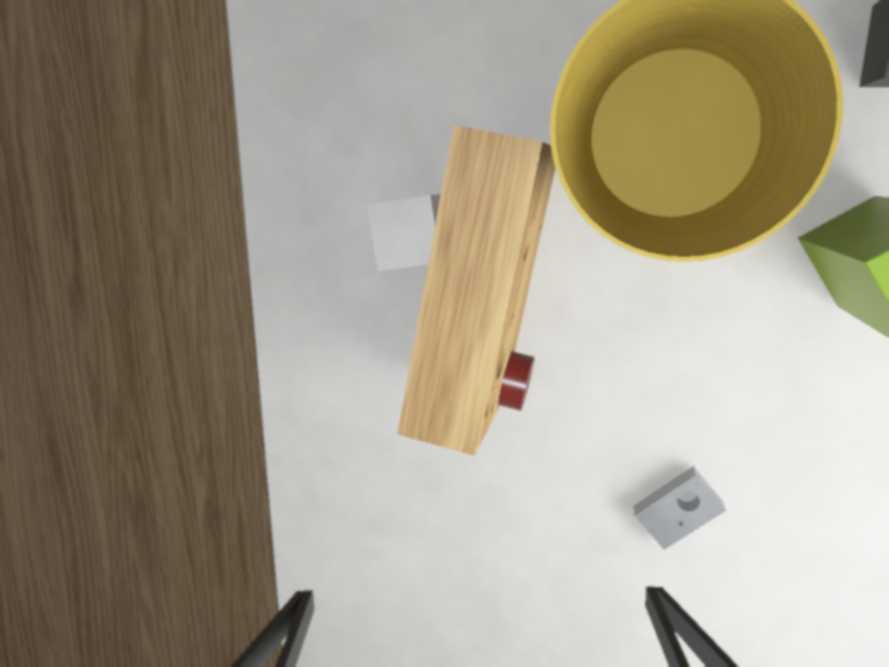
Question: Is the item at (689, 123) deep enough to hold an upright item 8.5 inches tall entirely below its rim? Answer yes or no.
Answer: no

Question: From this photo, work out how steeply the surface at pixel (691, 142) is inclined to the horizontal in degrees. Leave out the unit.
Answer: 0

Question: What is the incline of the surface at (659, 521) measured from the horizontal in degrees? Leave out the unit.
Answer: 0

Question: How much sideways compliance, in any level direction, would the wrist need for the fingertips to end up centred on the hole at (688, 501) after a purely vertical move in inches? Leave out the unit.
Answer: 7.9

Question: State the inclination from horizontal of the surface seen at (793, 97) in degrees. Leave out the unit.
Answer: 83

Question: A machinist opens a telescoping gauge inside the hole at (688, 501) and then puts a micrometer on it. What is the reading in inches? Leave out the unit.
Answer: 0.7

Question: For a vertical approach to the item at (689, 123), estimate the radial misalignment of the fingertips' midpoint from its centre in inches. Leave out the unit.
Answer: 4.7

